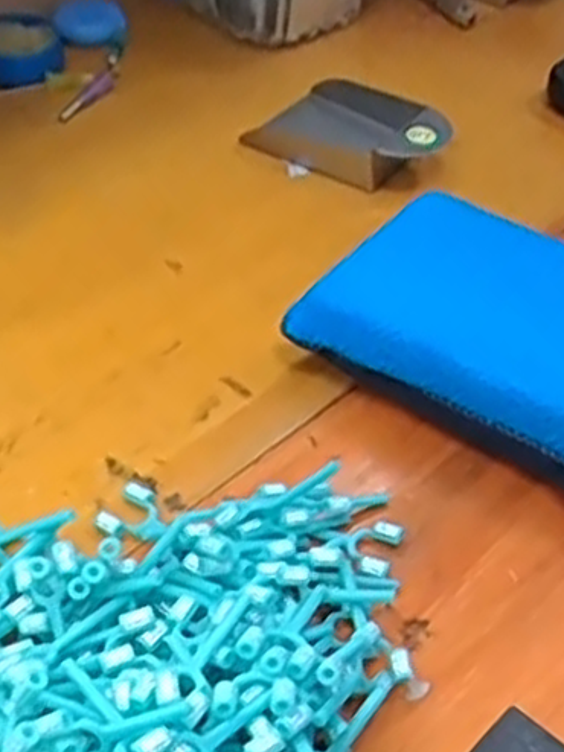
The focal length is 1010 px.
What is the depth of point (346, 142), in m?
0.382
